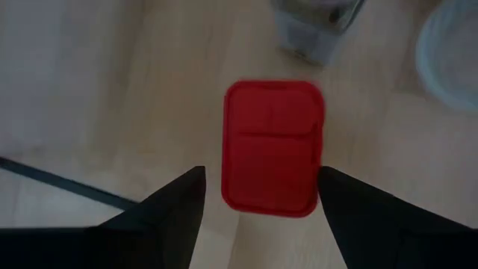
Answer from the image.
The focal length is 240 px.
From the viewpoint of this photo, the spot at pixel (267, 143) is 4.5 inches away.
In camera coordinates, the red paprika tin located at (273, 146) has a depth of 4.5 inches.
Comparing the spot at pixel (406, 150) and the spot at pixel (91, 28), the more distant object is the spot at pixel (91, 28).
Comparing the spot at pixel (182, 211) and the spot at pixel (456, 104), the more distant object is the spot at pixel (456, 104).
